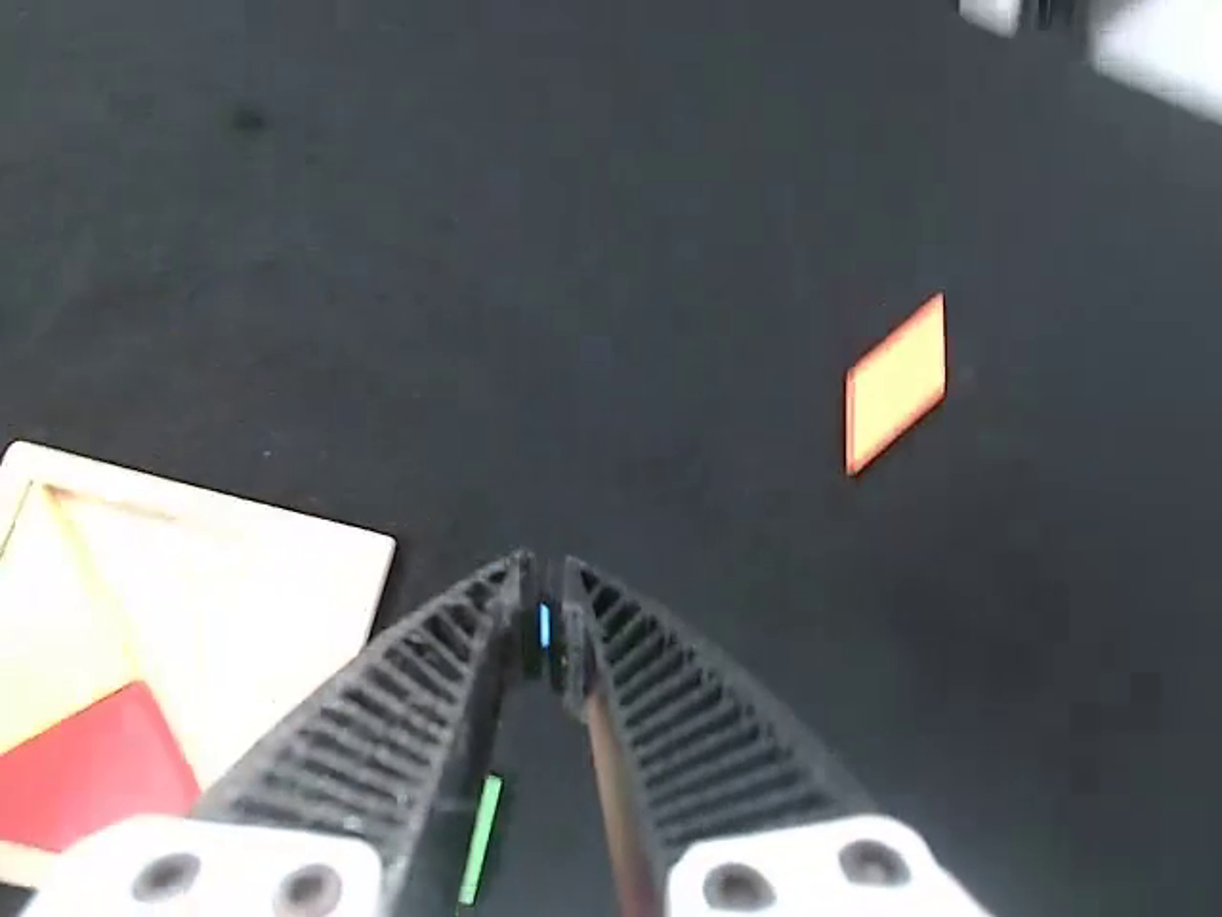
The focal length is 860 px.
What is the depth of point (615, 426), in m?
0.29
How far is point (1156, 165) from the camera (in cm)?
35.3
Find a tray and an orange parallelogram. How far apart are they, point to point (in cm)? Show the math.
Tray: pixel (231, 575), depth ≈ 26.8 cm
Orange parallelogram: pixel (896, 381), depth ≈ 31.4 cm
Gap across the image ≈ 23.0 cm
Depth gap = 31.4 − 26.8 = 4.6 cm
Distance = √(gap across the image² + depth gap²) = √(23.0² + 4.6²) = 23.5 cm
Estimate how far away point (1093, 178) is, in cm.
34.7
